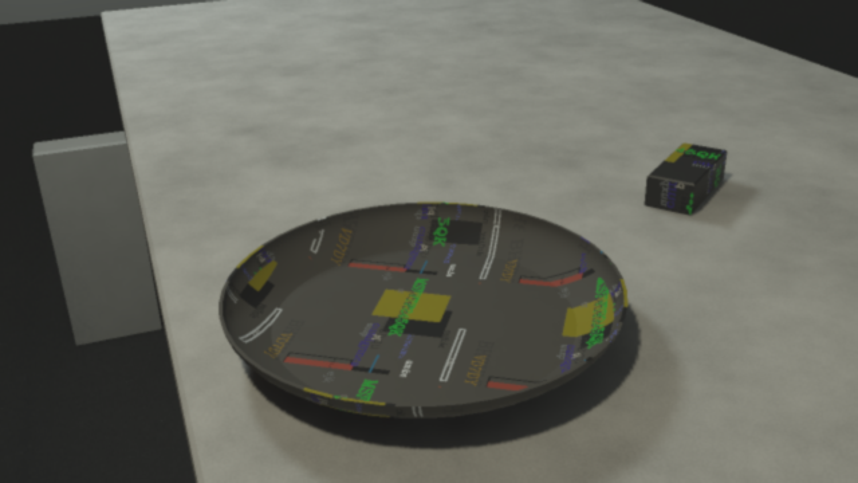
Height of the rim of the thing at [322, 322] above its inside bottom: 16mm
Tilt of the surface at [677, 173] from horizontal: 1°
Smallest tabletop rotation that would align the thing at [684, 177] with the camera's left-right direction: 57°
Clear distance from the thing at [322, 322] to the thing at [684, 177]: 83mm
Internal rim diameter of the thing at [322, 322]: 158mm
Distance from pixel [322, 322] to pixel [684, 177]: 208mm
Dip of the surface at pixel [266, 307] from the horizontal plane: 29°
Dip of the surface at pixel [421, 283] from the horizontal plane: 0°
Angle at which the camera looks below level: 27°
